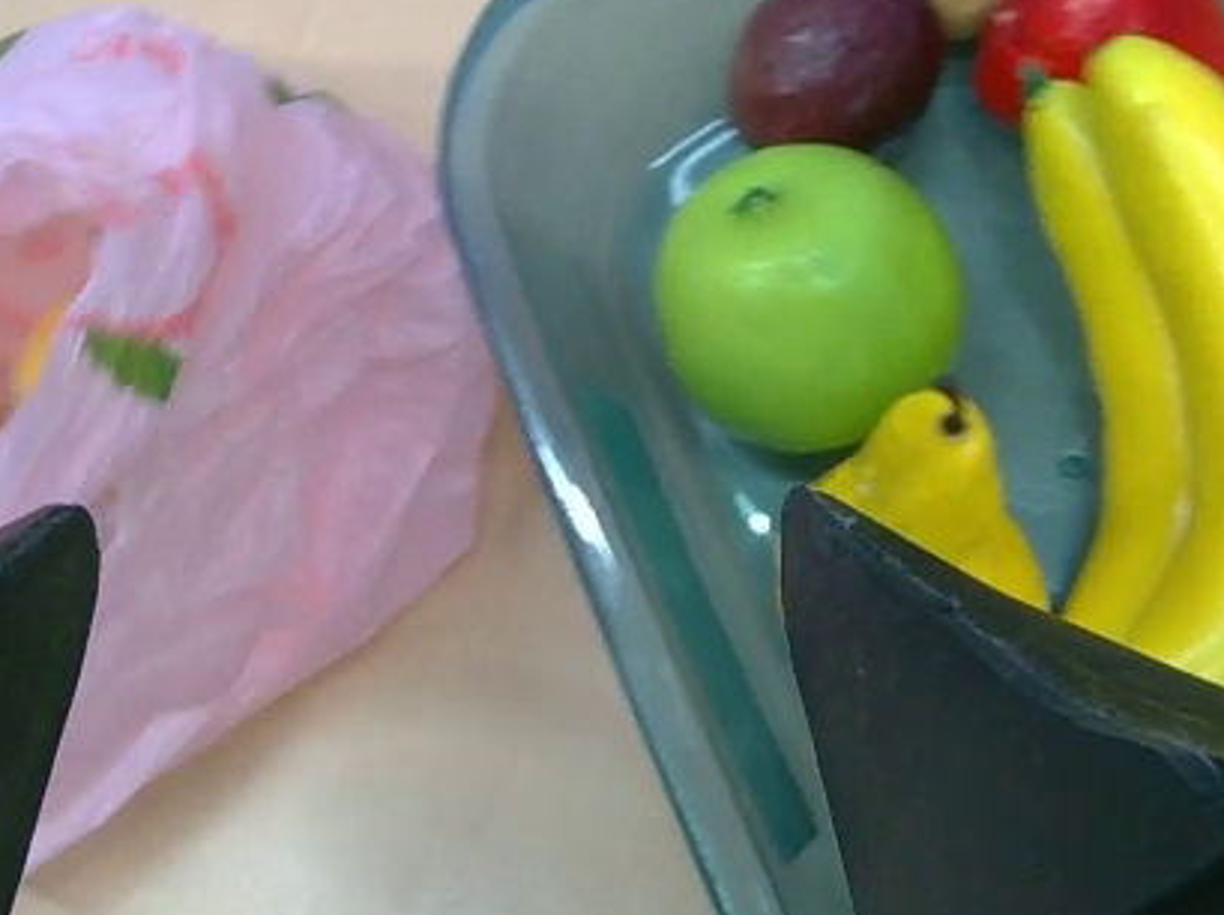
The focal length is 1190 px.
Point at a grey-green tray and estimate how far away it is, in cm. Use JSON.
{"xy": [531, 351], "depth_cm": 30.5}
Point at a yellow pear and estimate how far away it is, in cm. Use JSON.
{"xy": [917, 497], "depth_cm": 26.5}
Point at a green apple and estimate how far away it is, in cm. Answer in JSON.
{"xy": [806, 288], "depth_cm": 29.0}
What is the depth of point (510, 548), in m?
0.371
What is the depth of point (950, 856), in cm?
9.6
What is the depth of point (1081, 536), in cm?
31.8
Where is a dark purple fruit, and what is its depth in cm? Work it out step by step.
Pixel: (830, 55)
Edge pixels: (733, 45), (948, 56)
Size in pixels = sqrt((948 - 733)^2 + (56 - 45)^2) = 215 px
Physical size ≈ 5.9 cm
Distance = focal length * physical size / size in pixels = 1190 * 5.9 / 215 = 32.7 cm
